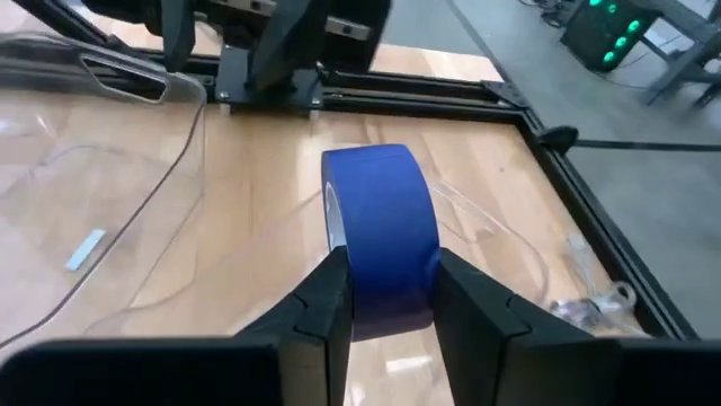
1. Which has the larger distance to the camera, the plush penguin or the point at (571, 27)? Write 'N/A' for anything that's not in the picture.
N/A
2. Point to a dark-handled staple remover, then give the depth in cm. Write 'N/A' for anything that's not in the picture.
N/A
